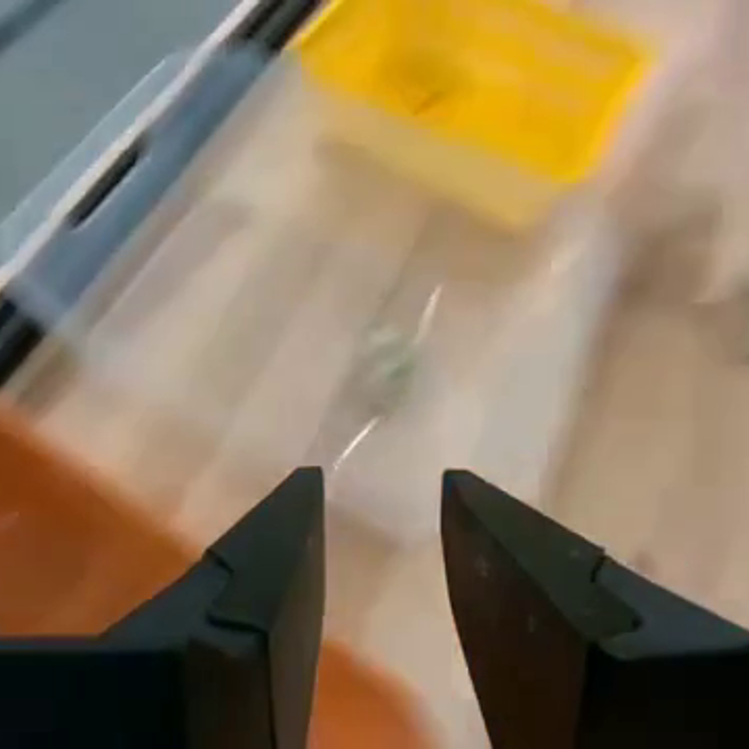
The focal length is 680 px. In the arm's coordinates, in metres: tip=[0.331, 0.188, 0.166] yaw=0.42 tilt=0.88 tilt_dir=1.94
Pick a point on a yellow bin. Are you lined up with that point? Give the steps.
Yellow bin: at (481, 86)
Going straight down, the gripper lands at: (329, 655)
Error right in the picture ≈ 0.090 m
Error up in the picture ≈ 0.306 m
Picture right, in the arm's axes = (cos(yaw), sin(yaw)) = (cos(0.42), sin(0.42)) = (0.913, 0.408)
Picture up, in the arm's axes = (-sin(yaw), cos(yaw)) = (-0.408, 0.913)
Move = error right × picture right + error up × picture up = 0.090 × (0.913, 0.408) + 0.306 × (-0.408, 0.913) = (-0.043, 0.316) m
Goal = tip + move = (0.331, 0.188) + (-0.043, 0.316) = (0.288, 0.504) m
Distance to move = √((-0.043)² + 0.316²) = 0.319 m
Lined up (within 0.02 m)? 0.319 ≥ 0.02, so no
